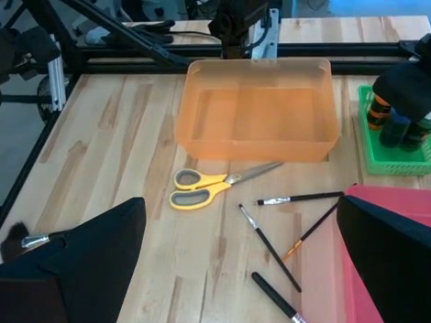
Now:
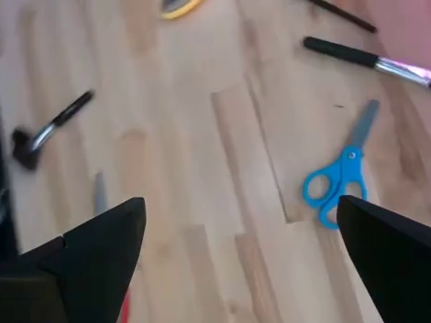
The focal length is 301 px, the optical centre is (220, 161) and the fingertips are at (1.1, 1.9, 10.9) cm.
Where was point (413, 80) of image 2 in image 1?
out of view
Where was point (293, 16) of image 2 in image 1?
[253, 251]
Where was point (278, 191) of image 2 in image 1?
out of view
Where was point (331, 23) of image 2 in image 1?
[276, 270]
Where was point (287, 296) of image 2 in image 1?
out of view
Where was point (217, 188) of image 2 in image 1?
out of view
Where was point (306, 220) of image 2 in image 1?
out of view
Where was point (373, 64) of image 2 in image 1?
[291, 316]
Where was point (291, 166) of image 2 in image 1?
out of view
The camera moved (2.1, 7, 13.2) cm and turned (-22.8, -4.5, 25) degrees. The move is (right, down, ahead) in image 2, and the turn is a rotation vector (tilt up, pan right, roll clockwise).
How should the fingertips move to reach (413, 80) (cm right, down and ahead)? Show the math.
In image 1: out of view, so can't triangulate
Depth ≈ 26.5 cm
Right of the camera ≈ 17.2 cm
Down from the camera ≈ -7.3 cm
Offset = (right, down, depth) - fingertips = (17.2, -7.3, 26.5) - (1.1, 1.9, 10.9) = (16.1, -9.2, 15.6) cm
Between the fingers? no
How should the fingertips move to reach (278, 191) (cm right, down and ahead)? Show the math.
In image 1: out of view, so can't triangulate
Depth ≈ 30.4 cm
Right of the camera = (x - centre x) · depth / focal length = (278 - 220) · 30.4 / 301 = 5.9 cm
Down from the camera = (y - centre y) · depth / focal length = (191 - 161) · 30.4 / 301 = 3.0 cm
Offset = (right, down, depth) - fingertips = (5.9, 3.0, 30.4) - (1.1, 1.9, 10.9) = (4.8, 1.1, 19.5) cm
Between the fingers? no
